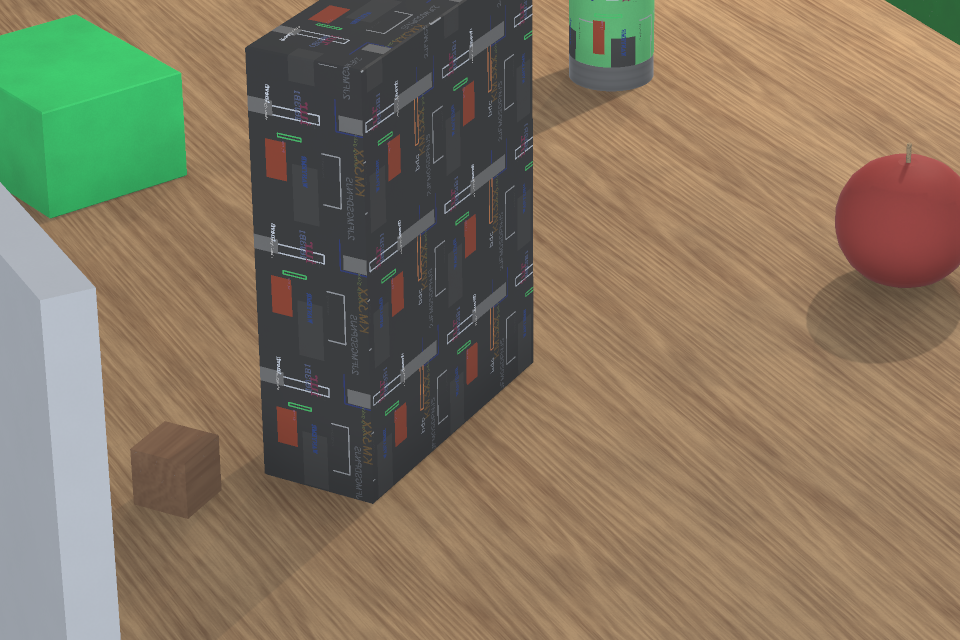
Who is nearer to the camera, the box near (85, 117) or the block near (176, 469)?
It looks like the block is nearer.
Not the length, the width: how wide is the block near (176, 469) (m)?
Around 0.04 metres across.
